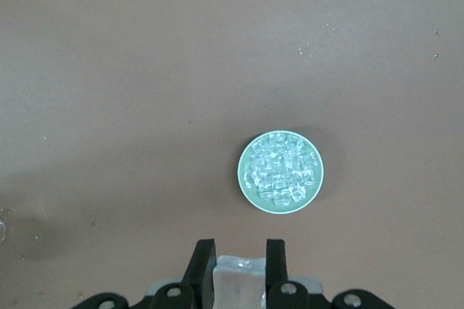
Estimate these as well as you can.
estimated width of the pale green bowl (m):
0.136
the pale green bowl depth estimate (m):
0.605
